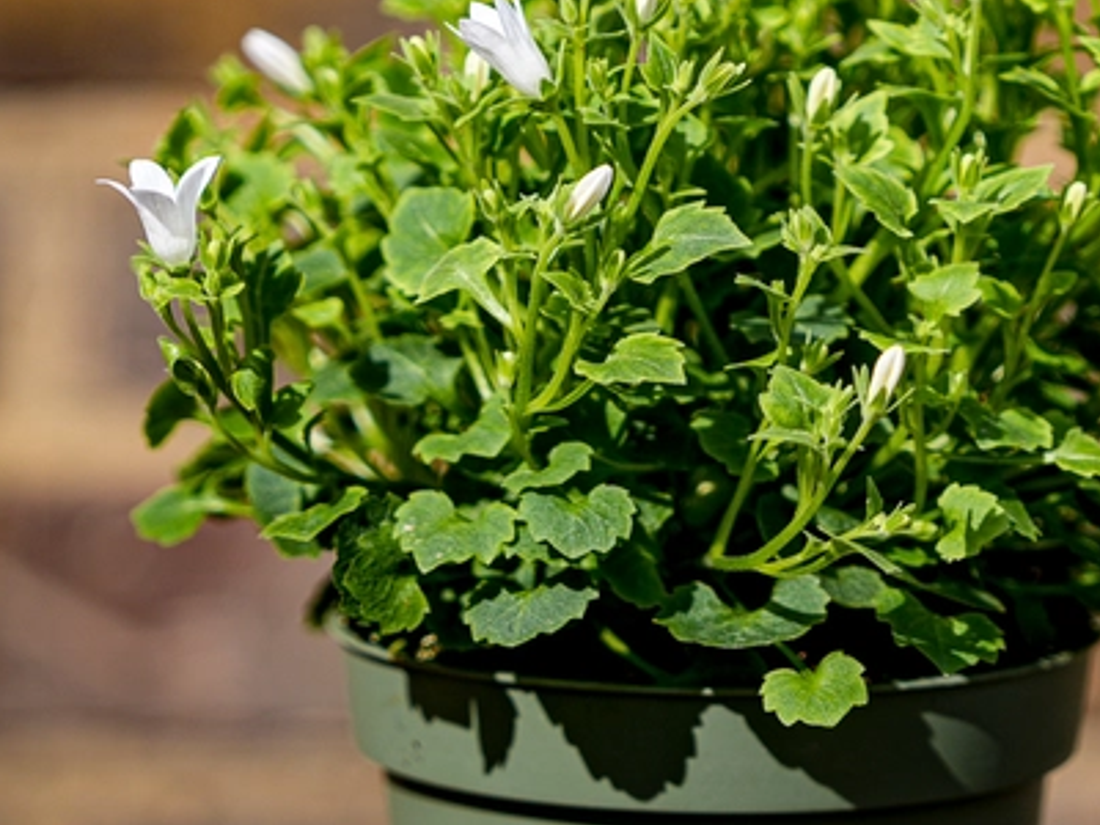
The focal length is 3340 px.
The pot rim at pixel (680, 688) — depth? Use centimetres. Around 53.7 centimetres.
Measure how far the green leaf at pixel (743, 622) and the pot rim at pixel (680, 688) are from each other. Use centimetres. That's roughly 1.8 centimetres.
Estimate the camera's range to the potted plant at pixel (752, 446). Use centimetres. Its depth is about 53.0 centimetres.
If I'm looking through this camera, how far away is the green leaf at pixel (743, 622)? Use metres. Close to 0.528 metres.
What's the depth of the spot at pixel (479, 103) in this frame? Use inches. The camera is 20.3 inches from the spot at pixel (479, 103).
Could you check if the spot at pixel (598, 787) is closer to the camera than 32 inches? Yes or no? yes
